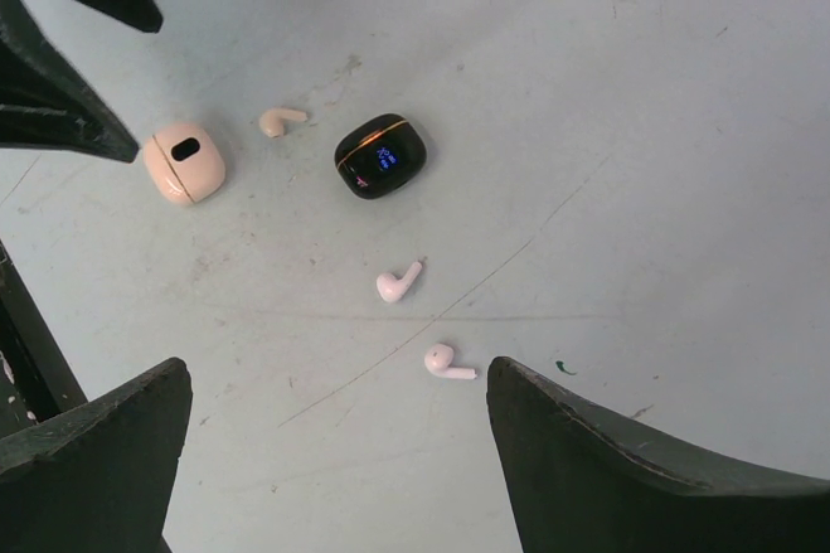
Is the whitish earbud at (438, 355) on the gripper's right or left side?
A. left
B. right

B. right

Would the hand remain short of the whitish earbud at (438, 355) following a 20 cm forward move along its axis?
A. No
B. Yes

A. No

